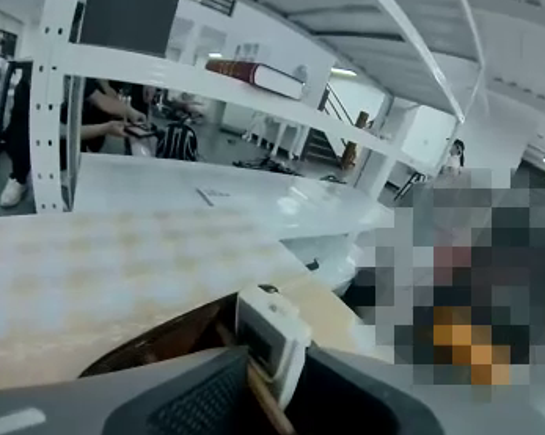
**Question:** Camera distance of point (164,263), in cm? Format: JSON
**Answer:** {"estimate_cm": 32.8}

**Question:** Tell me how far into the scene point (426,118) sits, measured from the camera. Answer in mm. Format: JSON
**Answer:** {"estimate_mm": 3884}

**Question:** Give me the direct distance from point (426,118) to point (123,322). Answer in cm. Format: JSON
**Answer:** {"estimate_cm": 518.4}

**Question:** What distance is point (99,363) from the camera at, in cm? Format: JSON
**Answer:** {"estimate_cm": 12.1}

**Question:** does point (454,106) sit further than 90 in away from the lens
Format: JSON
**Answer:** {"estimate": false}

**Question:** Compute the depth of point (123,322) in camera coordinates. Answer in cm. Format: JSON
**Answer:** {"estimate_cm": 22.3}

